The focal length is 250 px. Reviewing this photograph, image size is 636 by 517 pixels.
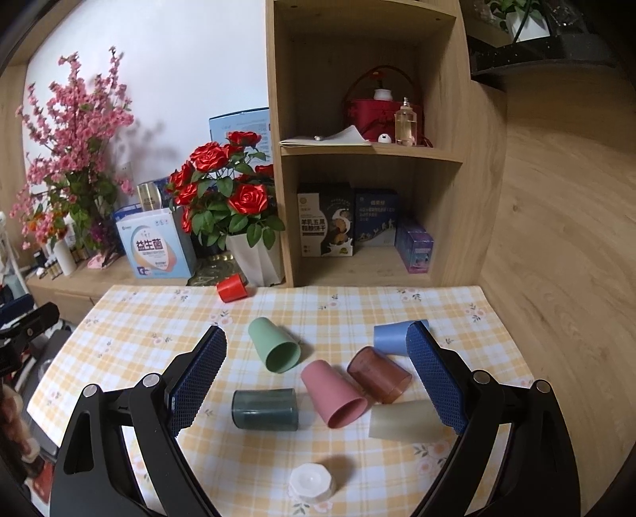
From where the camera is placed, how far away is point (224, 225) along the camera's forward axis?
53.5 cm

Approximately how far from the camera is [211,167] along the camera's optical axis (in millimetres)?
416

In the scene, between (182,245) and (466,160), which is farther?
(182,245)

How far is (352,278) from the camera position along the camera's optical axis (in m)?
0.707

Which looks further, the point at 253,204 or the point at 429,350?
the point at 253,204

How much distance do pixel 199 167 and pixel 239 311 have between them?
1.113 feet

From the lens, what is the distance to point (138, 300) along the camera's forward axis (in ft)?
1.974

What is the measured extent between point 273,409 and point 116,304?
2.102ft

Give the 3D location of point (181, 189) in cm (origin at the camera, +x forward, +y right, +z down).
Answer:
(49.4, -30.7, -17.4)

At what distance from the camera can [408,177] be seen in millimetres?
794

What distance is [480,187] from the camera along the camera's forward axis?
0.463 meters

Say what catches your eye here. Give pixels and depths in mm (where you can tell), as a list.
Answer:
- dark teal clear cup (264, 409)
- brown clear cup (379, 375)
- white cup (312, 484)
- checked tablecloth (357, 310): 556 mm
- cream cup (401, 418): 268 mm
- pink cup (331, 393): 309 mm

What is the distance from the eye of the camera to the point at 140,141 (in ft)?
2.501

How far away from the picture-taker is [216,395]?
1.196ft

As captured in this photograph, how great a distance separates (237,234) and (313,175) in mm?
392

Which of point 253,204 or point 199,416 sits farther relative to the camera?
point 253,204

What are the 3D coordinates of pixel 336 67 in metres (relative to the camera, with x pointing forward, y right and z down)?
(0.599, 0.070, -0.625)

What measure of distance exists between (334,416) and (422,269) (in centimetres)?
52.4
